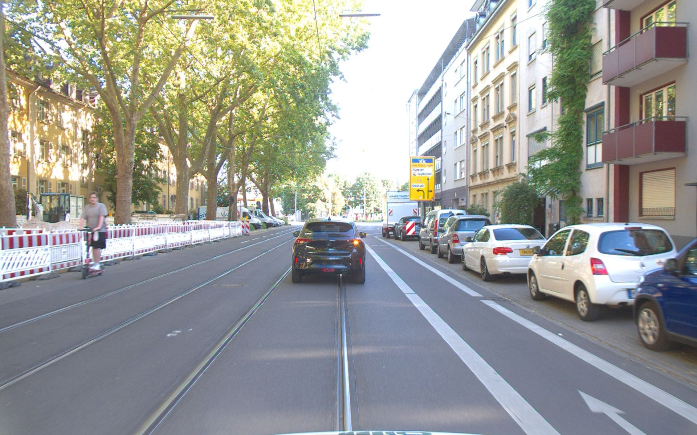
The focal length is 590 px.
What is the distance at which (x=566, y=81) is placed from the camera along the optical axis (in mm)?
25780

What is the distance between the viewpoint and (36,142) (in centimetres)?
4247

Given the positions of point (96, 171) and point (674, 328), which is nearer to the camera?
point (674, 328)

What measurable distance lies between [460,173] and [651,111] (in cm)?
3263

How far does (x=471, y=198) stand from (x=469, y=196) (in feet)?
2.47

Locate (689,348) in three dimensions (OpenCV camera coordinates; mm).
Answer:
(4059, 1554, 7083)

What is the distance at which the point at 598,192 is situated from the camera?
24.0 m

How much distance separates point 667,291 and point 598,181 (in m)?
18.4

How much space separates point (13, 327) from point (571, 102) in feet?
77.5

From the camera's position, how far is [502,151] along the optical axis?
125ft

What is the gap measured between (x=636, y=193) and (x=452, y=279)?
1077cm

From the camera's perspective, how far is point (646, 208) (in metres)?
21.3

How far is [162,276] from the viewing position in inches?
580

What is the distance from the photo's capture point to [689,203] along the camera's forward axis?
1854cm

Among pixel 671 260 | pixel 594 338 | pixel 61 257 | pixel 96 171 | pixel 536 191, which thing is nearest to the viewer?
pixel 671 260

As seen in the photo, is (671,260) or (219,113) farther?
(219,113)

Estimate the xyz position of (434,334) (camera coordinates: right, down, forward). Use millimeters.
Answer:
(1053, 1506, 7714)

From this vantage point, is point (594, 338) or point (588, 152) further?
point (588, 152)

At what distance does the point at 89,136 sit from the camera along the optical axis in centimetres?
5181

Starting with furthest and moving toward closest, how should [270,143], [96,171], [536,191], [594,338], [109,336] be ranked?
[270,143]
[96,171]
[536,191]
[594,338]
[109,336]

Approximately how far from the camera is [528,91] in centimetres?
3292

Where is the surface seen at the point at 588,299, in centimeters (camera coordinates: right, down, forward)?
(369, 129, 924)

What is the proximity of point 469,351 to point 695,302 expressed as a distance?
2.48 m
